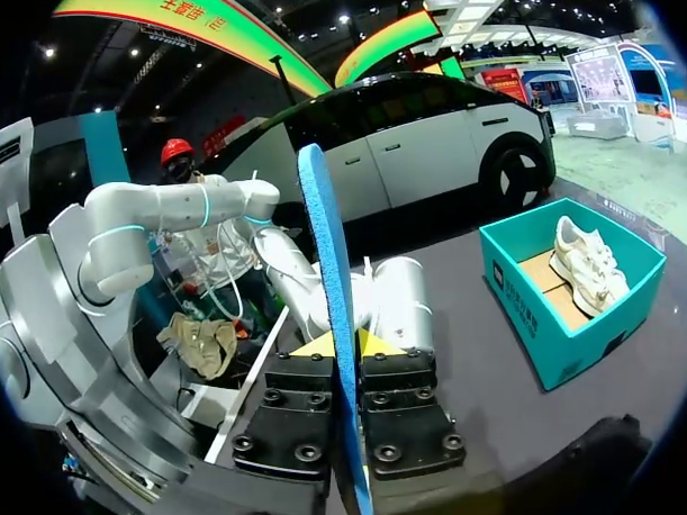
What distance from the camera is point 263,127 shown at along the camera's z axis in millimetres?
2355

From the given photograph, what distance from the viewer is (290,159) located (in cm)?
240.3

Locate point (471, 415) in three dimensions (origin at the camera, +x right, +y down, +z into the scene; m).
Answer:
(0.196, 0.250, 0.271)

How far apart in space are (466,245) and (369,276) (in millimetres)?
482

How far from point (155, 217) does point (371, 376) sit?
438 millimetres

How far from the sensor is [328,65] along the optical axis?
4.640m

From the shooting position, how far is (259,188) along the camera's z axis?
1.835 ft

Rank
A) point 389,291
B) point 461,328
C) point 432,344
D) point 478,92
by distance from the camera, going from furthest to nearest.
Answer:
point 478,92, point 461,328, point 389,291, point 432,344

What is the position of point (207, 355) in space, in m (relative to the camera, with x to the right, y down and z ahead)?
(-1.061, 0.782, 1.534)

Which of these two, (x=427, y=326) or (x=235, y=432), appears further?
(x=235, y=432)

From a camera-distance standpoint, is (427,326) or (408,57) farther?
(408,57)

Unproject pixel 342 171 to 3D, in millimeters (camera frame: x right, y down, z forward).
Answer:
(-14, -890, 2363)

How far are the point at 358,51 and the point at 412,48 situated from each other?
1384 mm

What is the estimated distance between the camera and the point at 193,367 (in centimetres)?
137.1

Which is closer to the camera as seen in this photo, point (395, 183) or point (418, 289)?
point (418, 289)

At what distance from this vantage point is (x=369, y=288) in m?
0.394

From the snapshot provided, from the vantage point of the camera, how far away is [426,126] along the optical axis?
1.992 metres

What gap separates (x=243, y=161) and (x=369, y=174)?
1.500m

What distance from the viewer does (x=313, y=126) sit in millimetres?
2280

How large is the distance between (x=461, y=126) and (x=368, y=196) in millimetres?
1253

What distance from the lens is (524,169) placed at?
1.976m

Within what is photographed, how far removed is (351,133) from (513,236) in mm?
2186

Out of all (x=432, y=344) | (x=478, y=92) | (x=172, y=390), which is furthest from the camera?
(x=478, y=92)
